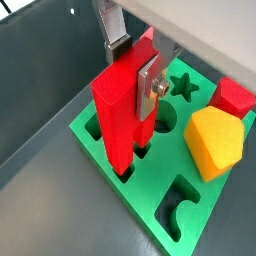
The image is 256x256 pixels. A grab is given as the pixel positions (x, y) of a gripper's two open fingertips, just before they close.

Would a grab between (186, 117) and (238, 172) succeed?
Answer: Yes

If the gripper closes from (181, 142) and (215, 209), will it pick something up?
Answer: No

